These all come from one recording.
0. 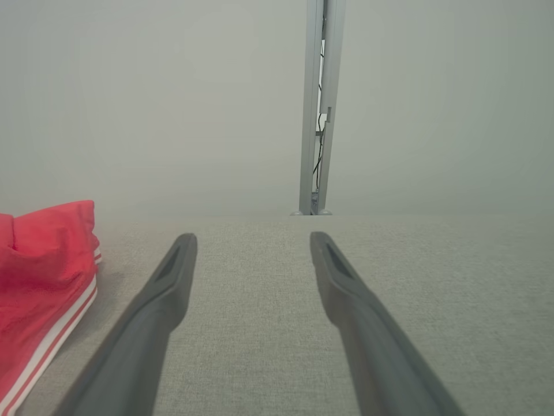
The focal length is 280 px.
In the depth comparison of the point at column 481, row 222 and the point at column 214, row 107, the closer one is the point at column 481, row 222.
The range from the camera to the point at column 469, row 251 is 14in.
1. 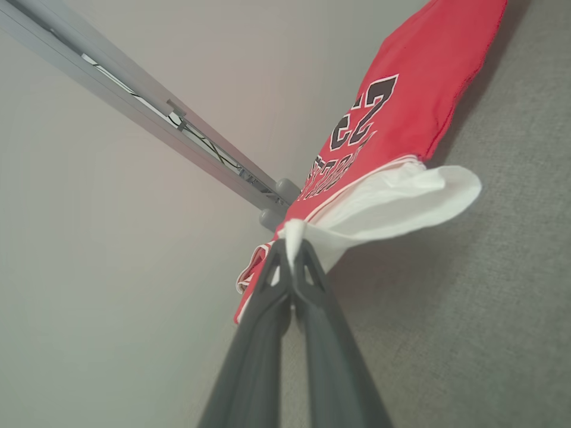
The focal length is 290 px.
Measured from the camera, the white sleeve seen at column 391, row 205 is 5in away.
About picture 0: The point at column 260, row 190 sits 28in from the camera.
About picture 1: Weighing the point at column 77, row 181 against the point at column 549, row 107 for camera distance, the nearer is the point at column 549, row 107.
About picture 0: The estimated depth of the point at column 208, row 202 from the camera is 29in.
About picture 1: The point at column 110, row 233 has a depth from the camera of 18in.
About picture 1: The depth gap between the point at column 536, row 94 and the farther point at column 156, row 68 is 10in.
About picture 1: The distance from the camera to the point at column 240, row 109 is 21in.
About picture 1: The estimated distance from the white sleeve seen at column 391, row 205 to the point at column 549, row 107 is 7in.
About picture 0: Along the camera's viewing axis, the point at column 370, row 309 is 3in out.
